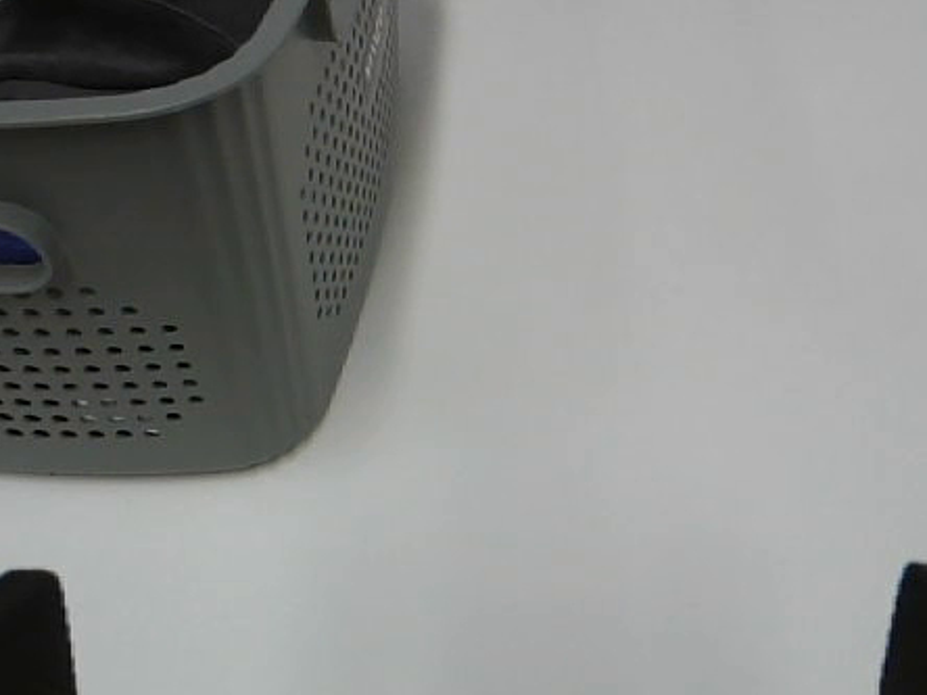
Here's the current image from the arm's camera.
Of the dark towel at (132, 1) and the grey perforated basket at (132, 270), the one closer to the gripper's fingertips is the grey perforated basket.
